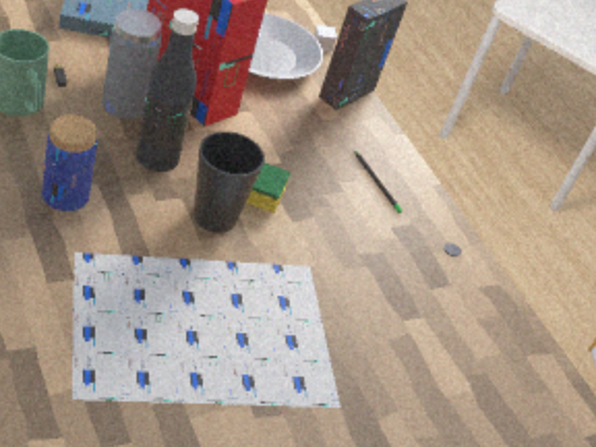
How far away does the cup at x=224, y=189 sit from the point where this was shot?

~1.19m

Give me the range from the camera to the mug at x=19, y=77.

~1.27m

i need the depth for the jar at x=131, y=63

~1.29m

